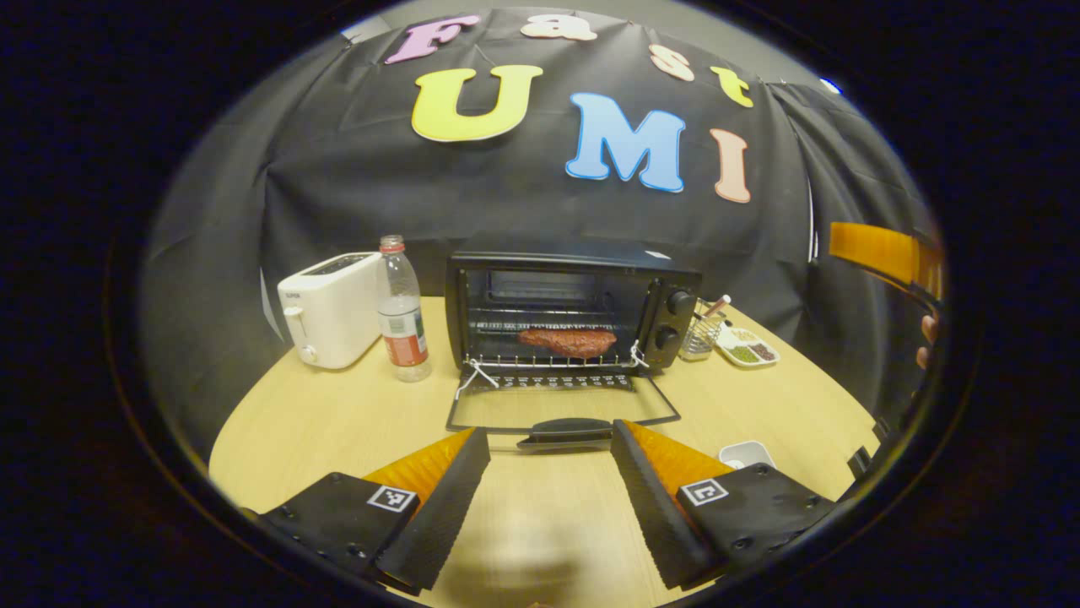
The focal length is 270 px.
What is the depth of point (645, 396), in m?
0.369
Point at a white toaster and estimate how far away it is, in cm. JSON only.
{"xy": [327, 294], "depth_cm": 31.2}
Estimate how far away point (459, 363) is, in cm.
39.4
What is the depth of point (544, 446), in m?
0.261
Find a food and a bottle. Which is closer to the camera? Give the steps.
Food: pixel (575, 343), depth ~ 38.8 cm
Bottle: pixel (399, 288), depth ~ 32.3 cm
Depths: 32.3 < 38.8
Closer: bottle
